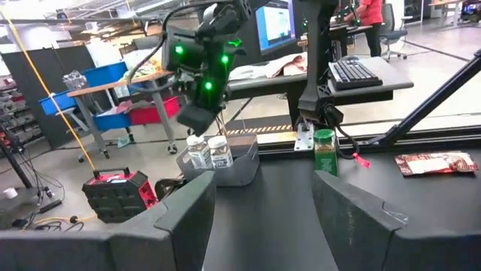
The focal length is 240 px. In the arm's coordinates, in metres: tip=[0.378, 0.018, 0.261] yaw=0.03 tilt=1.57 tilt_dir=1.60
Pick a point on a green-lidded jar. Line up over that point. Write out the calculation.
Green-lidded jar: pixel (325, 135)
Where the gripper would land: below the picture
Error right in the picture ≈ 0.133 m
Error up in the picture ≈ 0.378 m
Picture right, in the arm's axes = (cos(yaw), sin(yaw)) = (cos(0.03), sin(0.03)) = (1.000, 0.030)
Picture up, in the arm's axes = (-sin(yaw), cos(yaw)) = (-0.030, 1.000)
Move = error right * picture right + error up * picture up = 0.133 * (1.000, 0.030) + 0.378 * (-0.030, 1.000) = (0.122, 0.382) m
Goal = tip + move = (0.378, 0.018) + (0.122, 0.382) = (0.500, 0.400) m
Distance to move = sqrt(0.122^2 + 0.382^2) = 0.401 m
Already lined up (within 0.02 m)? 0.401 >= 0.02, so no
